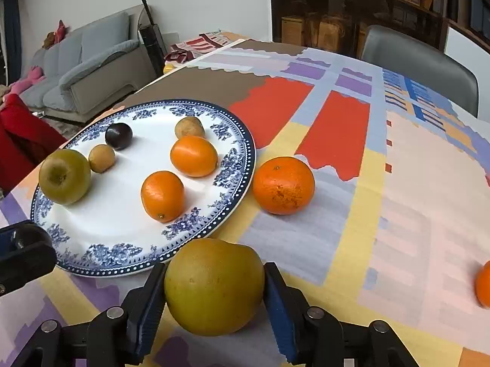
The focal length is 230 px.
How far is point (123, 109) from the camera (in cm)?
26.1
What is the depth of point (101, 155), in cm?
19.2
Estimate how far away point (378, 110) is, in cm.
23.7
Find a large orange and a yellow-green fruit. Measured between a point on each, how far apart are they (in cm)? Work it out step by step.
Large orange: pixel (283, 185), depth ≈ 13.5 cm
Yellow-green fruit: pixel (214, 286), depth ≈ 9.0 cm
Gap across the image ≈ 6.0 cm
Depth gap = 13.5 - 9.0 = 4.5 cm
Distance = √(gap across the image² + depth gap²) = √(6.0² + 4.5²) = 7.5 cm
